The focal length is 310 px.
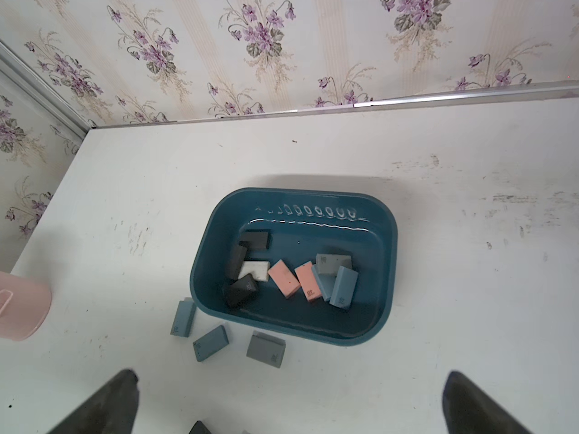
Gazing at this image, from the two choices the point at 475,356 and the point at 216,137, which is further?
the point at 216,137

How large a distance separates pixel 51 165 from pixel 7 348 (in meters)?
0.40

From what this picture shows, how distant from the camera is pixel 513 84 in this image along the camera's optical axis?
1.570 ft

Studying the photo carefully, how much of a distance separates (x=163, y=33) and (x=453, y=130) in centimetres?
48.8

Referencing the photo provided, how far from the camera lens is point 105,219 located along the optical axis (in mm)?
575

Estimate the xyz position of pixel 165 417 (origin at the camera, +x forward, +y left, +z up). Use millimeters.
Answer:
(384, 156, -236)

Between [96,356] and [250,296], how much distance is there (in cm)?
25.6

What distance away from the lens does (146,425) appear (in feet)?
1.27

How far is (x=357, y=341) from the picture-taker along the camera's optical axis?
30.0cm

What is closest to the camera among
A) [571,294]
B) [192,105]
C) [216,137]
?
[571,294]

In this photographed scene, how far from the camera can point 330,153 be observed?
1.625 feet

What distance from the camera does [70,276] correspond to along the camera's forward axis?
53.6 cm

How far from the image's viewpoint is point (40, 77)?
0.65m

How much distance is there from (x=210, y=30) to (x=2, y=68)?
45.7 cm

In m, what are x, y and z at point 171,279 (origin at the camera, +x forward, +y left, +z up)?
(0.473, 0.183, -0.090)

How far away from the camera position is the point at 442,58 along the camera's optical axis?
0.47 metres

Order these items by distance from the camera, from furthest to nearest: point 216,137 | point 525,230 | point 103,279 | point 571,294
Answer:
point 216,137
point 103,279
point 525,230
point 571,294

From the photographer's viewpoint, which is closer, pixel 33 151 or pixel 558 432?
pixel 558 432

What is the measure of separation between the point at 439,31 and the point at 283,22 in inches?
8.86

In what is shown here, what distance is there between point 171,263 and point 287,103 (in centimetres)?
34.3

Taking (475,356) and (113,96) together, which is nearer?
(475,356)

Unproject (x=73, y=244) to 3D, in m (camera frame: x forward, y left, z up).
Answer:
(0.570, 0.410, -0.048)

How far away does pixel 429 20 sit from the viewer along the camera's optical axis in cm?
42.7
